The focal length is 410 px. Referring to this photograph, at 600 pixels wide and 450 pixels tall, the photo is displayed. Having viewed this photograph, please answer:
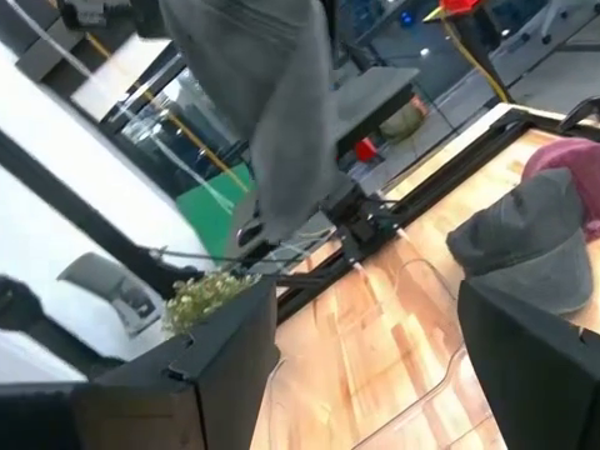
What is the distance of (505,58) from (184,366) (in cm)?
407.9

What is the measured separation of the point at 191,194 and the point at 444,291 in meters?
3.47

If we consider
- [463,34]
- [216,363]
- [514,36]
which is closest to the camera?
[216,363]

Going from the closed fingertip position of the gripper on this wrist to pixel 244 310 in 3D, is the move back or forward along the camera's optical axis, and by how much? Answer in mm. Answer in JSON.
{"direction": "back", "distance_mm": 25}

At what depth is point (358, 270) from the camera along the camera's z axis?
0.79 m

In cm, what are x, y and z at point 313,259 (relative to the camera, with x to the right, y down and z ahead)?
(3.4, 8.1, 95.9)

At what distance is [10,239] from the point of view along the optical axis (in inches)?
114.39

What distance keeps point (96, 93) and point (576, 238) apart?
3998 millimetres

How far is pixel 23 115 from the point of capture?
10.811 ft

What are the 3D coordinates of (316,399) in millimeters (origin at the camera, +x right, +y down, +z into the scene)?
(26, 260, 603)

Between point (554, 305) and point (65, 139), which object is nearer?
point (554, 305)

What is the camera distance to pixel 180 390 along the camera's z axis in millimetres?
55

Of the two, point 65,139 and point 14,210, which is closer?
point 14,210

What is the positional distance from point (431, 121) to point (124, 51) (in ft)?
8.84

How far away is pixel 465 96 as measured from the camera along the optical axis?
11.092 feet

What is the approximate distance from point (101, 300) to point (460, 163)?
10.184 feet

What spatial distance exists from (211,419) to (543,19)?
154.04 inches

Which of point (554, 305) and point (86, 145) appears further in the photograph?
point (86, 145)

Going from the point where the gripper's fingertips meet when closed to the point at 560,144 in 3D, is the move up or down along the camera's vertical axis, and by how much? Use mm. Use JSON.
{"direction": "up", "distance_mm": 133}

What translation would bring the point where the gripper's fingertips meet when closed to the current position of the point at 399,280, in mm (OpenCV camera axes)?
(148, 75, 563)

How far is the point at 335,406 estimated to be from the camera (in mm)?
563

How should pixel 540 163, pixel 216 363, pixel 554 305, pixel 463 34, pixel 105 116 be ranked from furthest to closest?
pixel 105 116 → pixel 463 34 → pixel 540 163 → pixel 554 305 → pixel 216 363

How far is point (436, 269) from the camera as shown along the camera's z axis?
622 millimetres

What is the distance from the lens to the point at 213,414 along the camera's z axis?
0.211 ft

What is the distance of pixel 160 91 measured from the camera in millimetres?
3685

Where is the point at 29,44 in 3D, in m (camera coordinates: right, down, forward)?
(-2.193, -1.471, 3.486)

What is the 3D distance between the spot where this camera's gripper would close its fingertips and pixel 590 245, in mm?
467
